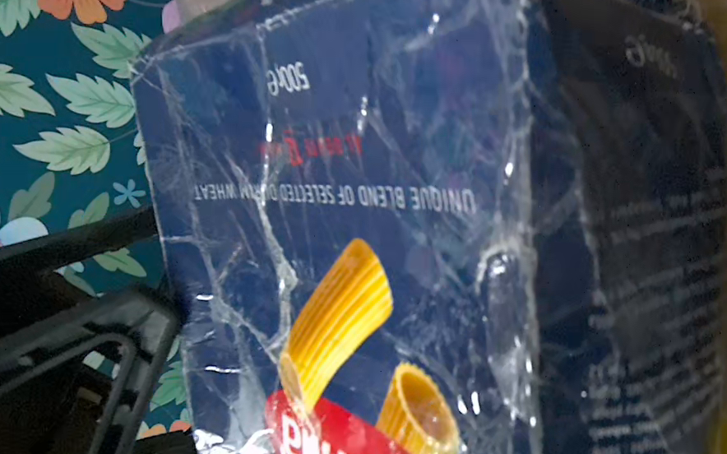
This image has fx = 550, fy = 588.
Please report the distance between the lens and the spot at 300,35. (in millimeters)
111 millimeters
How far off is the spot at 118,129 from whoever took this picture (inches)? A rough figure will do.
29 inches
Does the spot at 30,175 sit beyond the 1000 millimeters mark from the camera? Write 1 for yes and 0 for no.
0
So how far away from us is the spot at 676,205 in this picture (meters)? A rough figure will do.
0.09 meters
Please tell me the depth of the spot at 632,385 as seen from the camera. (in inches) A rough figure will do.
3 inches
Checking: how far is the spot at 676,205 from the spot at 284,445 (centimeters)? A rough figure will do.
11 centimeters
